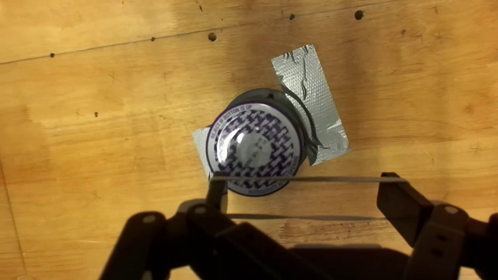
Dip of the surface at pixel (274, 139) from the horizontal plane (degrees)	7°
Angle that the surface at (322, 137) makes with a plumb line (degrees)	88°
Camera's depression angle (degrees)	82°
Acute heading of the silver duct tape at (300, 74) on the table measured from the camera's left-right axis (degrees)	69°
